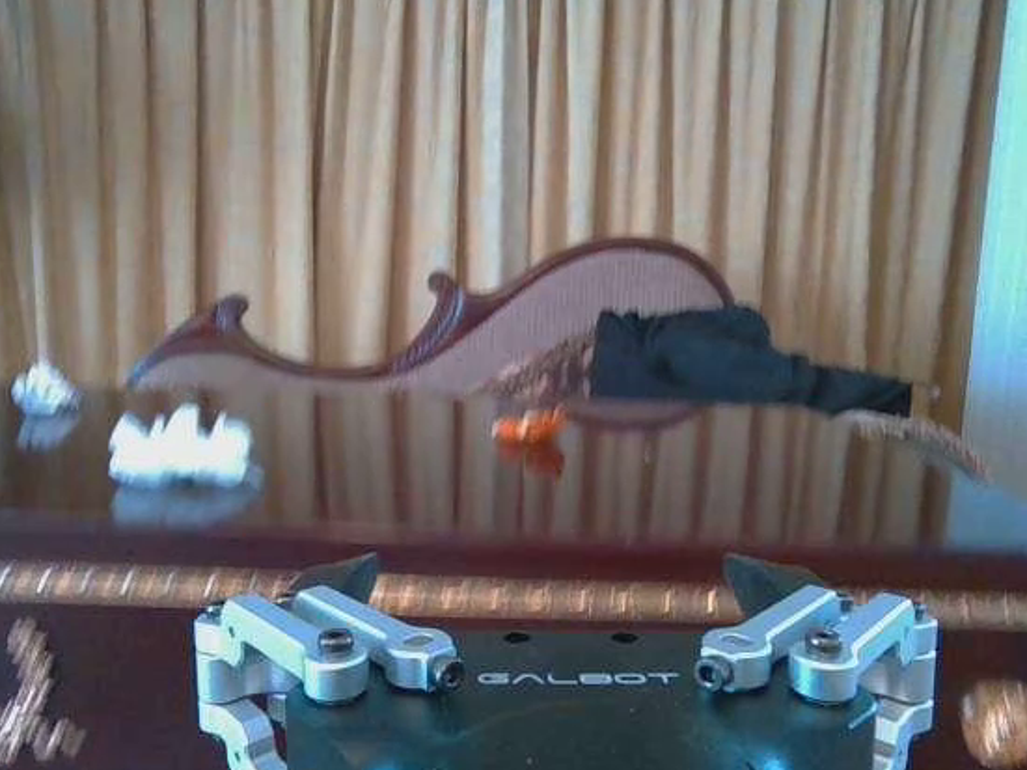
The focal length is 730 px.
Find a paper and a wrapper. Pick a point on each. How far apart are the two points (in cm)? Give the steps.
Paper: pixel (179, 442), depth ≈ 43.0 cm
Wrapper: pixel (530, 427), depth ≈ 56.6 cm
Offset across the image ≈ 21.0 cm
Depth offset = 56.6 - 43.0 = 13.6 cm
Straight-line distance = sqrt(offset across the image^2 + depth offset^2) = sqrt(21.0^2 + 13.6^2) = 25.0 cm
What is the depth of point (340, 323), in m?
2.465
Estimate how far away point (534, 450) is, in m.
0.542
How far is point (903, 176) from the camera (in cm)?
242.8
